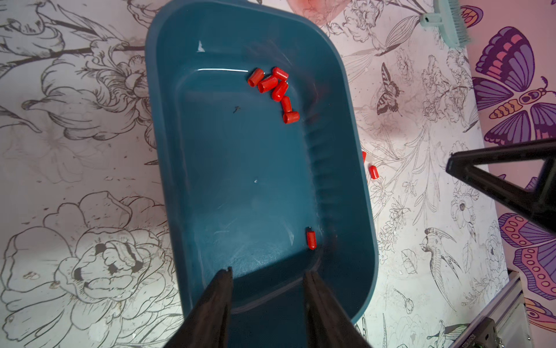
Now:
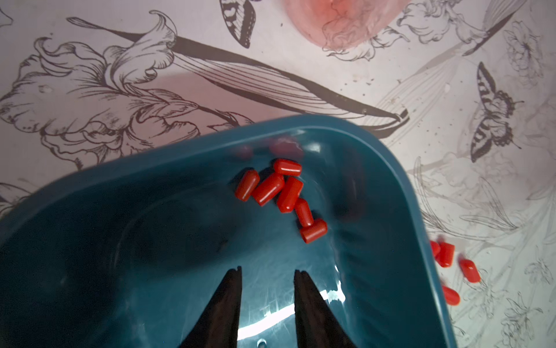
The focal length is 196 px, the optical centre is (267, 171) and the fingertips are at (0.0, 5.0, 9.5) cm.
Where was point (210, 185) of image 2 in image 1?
[234, 71]
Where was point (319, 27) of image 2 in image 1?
[301, 10]
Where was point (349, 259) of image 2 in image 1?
[310, 137]
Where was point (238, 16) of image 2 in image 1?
out of view
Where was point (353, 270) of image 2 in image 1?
[313, 143]
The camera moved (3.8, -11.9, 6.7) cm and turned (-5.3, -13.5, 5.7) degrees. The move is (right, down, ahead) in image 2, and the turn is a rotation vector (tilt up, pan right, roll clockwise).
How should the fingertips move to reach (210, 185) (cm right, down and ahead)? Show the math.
Match in image 1: (234, 71)
Lens distortion: small
With the camera's turn undone = (234, 71) rotated by (5.3, 13.5, -5.7) degrees = (269, 51)
Shift in y = 51 - 185 = -134 px
Pixels from centre = 51 - 171 = -120 px
Depth = (focal length · move down - pixels from centre · move ahead) / shift = (196 · (-11.9) - (-120) · 6.7) / (-134) = (-2332.4 - (-804)) / (-134) = -1528.4 / (-134) = 11.4 cm
Right of the camera = (x - centre x) · depth / focal length = (210 - 267) · 11.4 / 196 = -3.3 cm
Down from the camera = (y - centre y) · depth / focal length = (185 - 171) · 11.4 / 196 = 0.8 cm
From the fingertips = (right, down, depth) - fingertips = (-3.3, 0.8, 11.4) - (0.0, 5.0, 9.5) = (-3.3, -4.2, 1.9) cm
Would the fingertips close on that exact spot? no
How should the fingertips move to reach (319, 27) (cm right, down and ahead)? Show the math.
Match in image 1: (301, 10)
Lens distortion: small, but non-square pixels can throw off triangulation
Depth ≈ 14.9 cm
Right of the camera ≈ 4.0 cm
Down from the camera ≈ -10.3 cm
From the fingertips = (right, down, depth) - fingertips = (4.0, -10.3, 14.9) - (0.0, 5.0, 9.5) = (4.0, -15.3, 5.4) cm
Would the fingertips close on that exact spot? no
